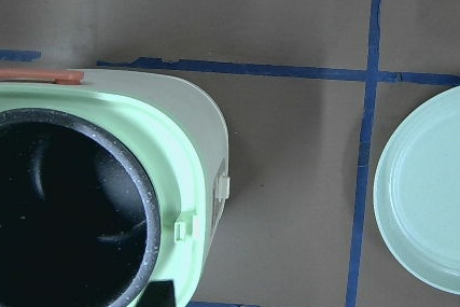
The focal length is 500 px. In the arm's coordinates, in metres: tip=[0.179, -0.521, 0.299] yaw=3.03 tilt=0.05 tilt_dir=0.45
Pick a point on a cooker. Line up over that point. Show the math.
Cooker: at (190, 161)
Spot straight below the gripper: (315, 130)
Gap right in the image ≈ -0.077 m
Gap up in the image ≈ 0.011 m (measured parallel to the ground, though from here the point appears below the landing spot)
Image right, in the arm's axes = (cos(yaw), sin(yaw)) = (cos(3.03), sin(3.03)) = (-0.994, 0.111)
Image up, in the arm's axes = (-sin(yaw), cos(yaw)) = (-0.111, -0.994)
Move = gap right * image right + gap up * image up = -0.077 * (-0.994, 0.111) + 0.011 * (-0.111, -0.994) = (0.075, -0.019) m
Goal = tip + move = (0.179, -0.521) + (0.075, -0.019) = (0.254, -0.540) m
Distance to move = sqrt(0.075^2 + (-0.019)^2) = 0.077 m
Already lined up (within 0.02 m)? 0.077 >= 0.02, so no
